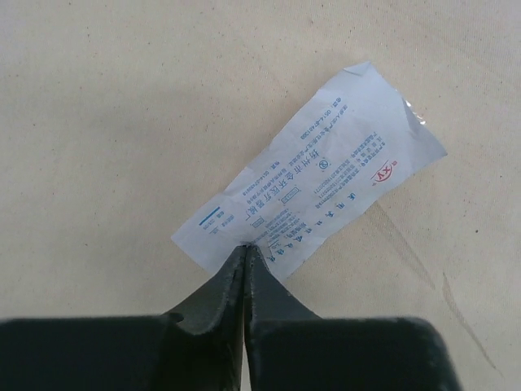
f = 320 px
Q1. 7.7 cm of clearance, enough for the printed gauze packet? Return a boolean.
A1. true

Q2. Say the depth of the printed gauze packet.
A2. 13.9 cm

Q3. length the printed gauze packet please
A3. 11.8 cm

